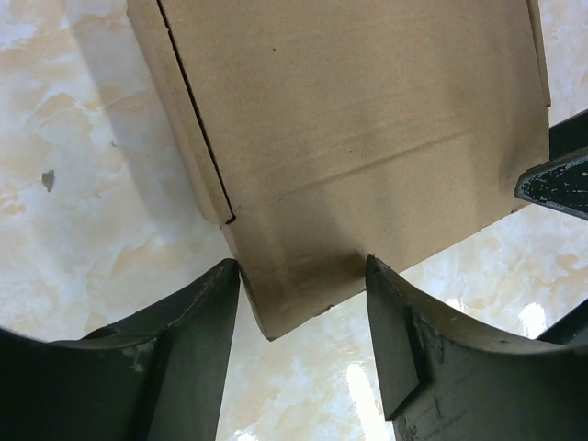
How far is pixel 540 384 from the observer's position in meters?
0.044

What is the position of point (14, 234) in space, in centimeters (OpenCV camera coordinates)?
(-11.5, 0.6, 14.3)

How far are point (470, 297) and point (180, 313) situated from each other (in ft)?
0.721

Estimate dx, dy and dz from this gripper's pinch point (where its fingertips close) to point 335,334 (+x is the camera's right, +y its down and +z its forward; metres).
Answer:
(0.020, 0.046, 0.057)

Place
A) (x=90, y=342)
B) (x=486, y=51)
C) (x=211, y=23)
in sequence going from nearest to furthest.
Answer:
(x=90, y=342), (x=211, y=23), (x=486, y=51)

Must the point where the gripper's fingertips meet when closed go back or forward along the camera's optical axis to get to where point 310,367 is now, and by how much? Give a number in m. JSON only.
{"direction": "forward", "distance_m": 0.052}

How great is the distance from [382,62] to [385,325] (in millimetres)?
102

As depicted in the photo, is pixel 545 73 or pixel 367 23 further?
pixel 545 73

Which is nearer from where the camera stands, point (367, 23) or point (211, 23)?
point (211, 23)

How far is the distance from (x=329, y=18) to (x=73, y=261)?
14.4cm

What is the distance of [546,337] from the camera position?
0.285 metres

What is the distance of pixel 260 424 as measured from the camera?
19.2 cm

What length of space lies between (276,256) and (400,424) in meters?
0.066

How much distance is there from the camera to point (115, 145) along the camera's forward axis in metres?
0.155

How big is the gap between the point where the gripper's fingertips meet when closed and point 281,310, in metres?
0.020

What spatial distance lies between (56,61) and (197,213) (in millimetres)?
84

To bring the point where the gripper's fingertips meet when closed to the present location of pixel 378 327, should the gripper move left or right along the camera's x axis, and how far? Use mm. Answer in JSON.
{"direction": "right", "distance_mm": 26}

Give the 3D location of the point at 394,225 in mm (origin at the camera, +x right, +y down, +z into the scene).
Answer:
(41, 2, 155)

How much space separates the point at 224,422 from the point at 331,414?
64 millimetres

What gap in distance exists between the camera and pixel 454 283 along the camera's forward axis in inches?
9.46

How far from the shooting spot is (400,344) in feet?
0.309

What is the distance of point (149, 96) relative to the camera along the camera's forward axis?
15.9cm

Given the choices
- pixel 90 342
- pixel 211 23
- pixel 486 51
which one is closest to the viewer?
pixel 90 342

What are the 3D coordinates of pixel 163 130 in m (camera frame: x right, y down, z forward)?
(-0.061, -0.041, 0.162)

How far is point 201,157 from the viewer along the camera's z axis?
119 mm

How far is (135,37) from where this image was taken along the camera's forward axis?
6.10 inches

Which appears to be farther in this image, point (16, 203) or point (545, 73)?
point (545, 73)
